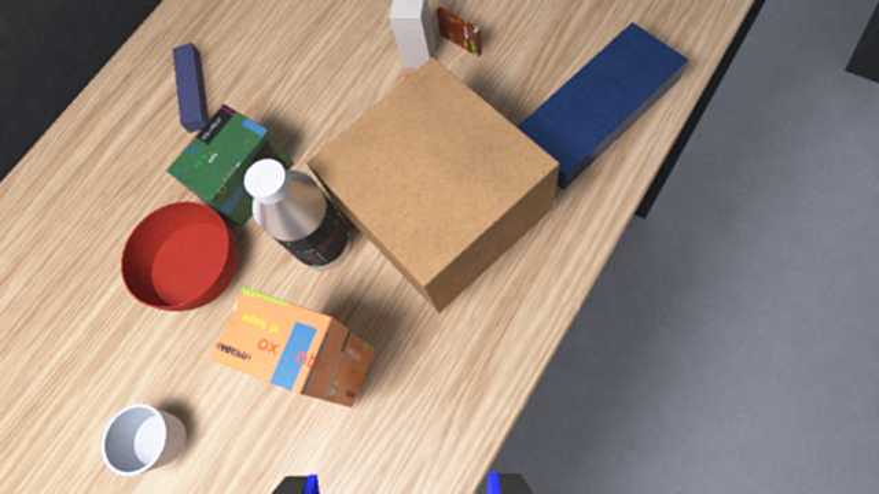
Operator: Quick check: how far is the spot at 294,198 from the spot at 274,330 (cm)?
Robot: 10.3cm
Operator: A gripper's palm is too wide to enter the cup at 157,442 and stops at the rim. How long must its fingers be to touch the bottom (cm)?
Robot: 3.2cm
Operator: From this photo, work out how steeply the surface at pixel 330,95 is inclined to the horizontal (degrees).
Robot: 0°
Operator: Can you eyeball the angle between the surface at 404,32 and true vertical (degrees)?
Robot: 0°
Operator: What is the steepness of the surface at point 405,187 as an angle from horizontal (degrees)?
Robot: 0°
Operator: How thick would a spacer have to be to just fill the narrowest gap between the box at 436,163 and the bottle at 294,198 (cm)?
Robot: 0.5cm
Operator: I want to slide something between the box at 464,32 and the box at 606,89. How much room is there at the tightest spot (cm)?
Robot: 10.0cm
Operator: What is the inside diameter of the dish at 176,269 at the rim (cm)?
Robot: 10.0cm
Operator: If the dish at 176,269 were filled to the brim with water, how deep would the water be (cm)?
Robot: 3.4cm
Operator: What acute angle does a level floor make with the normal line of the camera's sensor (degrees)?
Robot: 69°
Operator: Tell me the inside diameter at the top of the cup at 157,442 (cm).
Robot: 5.0cm
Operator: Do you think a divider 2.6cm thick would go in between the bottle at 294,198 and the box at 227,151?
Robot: yes
